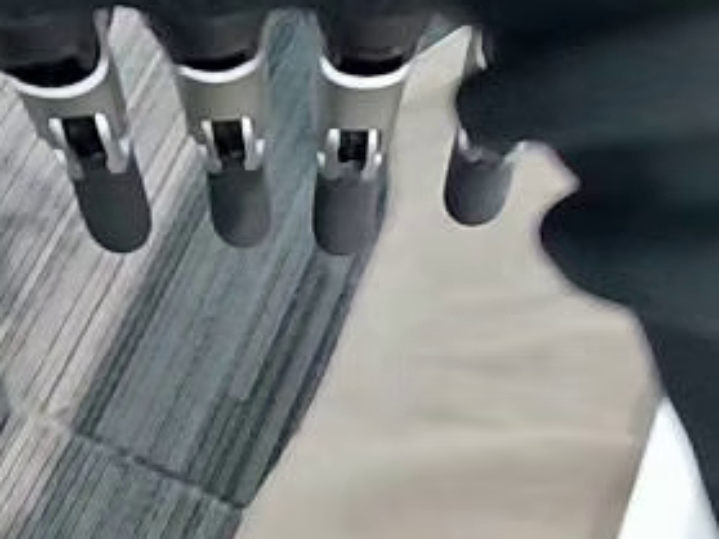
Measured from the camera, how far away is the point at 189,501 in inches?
21.22

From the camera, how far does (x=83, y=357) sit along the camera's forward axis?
523mm

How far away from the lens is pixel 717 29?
56 millimetres

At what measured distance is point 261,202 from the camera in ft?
0.603

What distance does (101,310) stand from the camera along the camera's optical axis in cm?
53.4

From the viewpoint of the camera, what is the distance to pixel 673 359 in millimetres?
73

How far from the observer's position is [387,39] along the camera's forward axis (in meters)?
0.130

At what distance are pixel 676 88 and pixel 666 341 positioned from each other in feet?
0.078

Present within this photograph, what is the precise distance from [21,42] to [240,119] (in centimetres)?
5.5

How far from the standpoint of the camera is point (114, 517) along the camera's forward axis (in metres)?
0.514

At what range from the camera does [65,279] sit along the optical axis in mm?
526

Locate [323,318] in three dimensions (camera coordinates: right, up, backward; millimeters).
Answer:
(-30, -39, -614)

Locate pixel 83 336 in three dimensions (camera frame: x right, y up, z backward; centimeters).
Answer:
(-19.3, -4.7, -52.5)

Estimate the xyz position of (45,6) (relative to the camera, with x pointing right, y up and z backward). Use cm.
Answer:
(-3.6, 3.0, -8.7)
